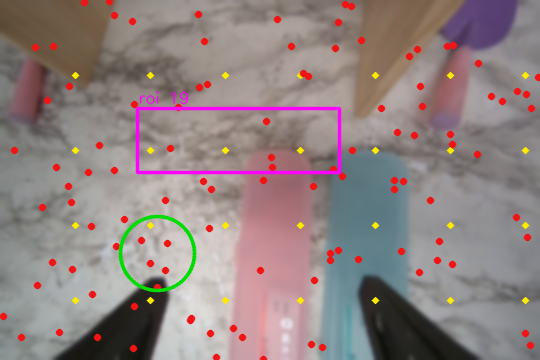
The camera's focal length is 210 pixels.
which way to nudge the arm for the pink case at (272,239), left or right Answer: right
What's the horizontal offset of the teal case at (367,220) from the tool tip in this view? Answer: right 11.4 centimeters
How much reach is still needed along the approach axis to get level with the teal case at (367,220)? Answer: 11.2 centimeters
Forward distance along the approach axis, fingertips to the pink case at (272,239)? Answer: 11.1 centimeters
